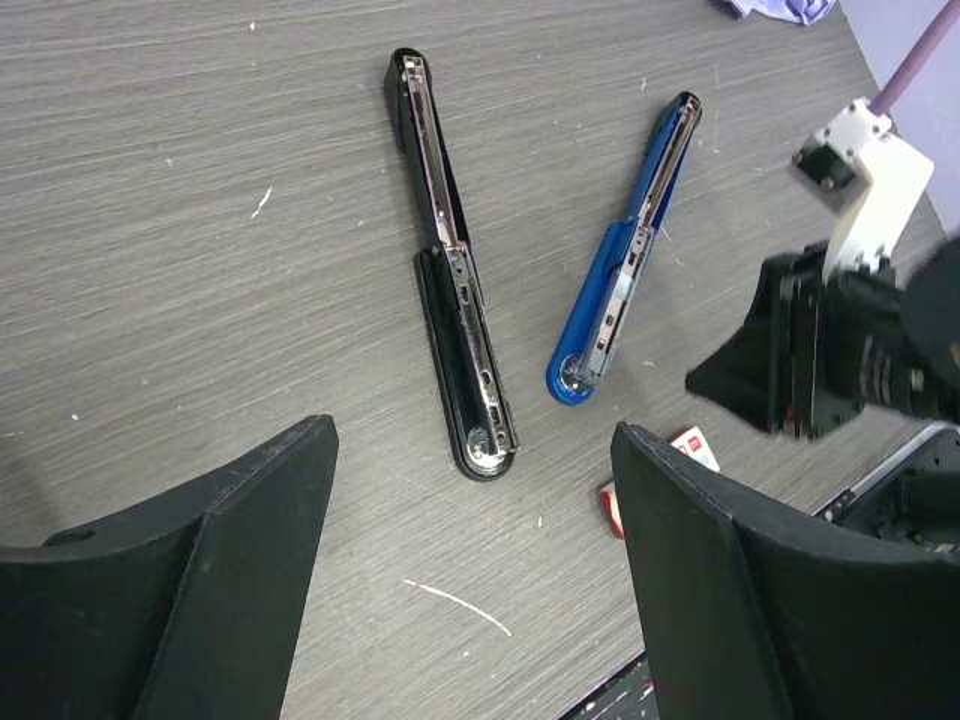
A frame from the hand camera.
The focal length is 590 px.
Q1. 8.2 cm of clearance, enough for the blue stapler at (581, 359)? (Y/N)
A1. Y

